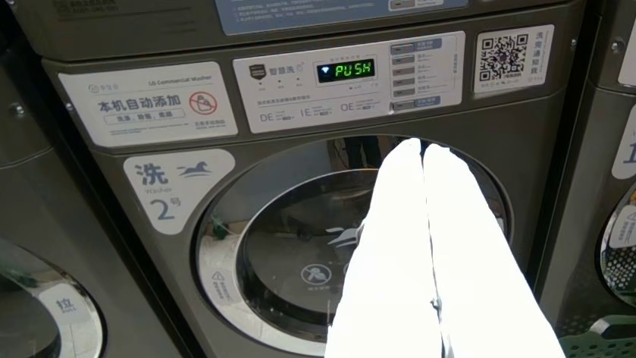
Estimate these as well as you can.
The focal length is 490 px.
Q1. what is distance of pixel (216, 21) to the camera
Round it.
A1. 55 centimeters

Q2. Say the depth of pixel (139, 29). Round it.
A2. 56 centimeters

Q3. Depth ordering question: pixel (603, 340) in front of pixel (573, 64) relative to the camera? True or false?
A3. False

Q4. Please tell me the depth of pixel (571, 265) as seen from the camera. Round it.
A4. 87 centimeters

